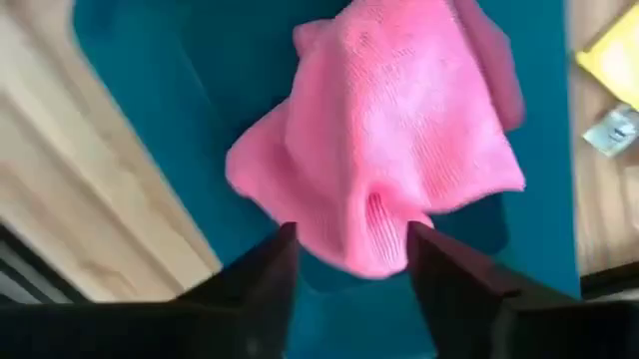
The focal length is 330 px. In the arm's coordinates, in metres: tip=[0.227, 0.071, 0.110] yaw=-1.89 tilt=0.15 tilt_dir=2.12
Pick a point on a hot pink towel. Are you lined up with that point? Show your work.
Hot pink towel: pixel (388, 130)
Spot straight below the gripper: (356, 191)
Offset right in the image: about 0.011 m
Offset up in the image: about 0.024 m
Image right, in the arm's axes = (cos(yaw), sin(yaw)) = (cos(-1.89), sin(-1.89)) = (-0.314, -0.949)
Image up, in the arm's axes = (-sin(yaw), cos(yaw)) = (0.949, -0.314)
Move = offset right * image right + offset up * image up = 0.011 * (-0.314, -0.949) + 0.024 * (0.949, -0.314) = (0.019, -0.018) m
Target = tip + move = (0.227, 0.071) + (0.019, -0.018) = (0.246, 0.053) m
Distance to move = sqrt(0.019^2 + (-0.018)^2) = 0.026 m
Lined up (within 0.02 m)? 0.026 >= 0.02, so no
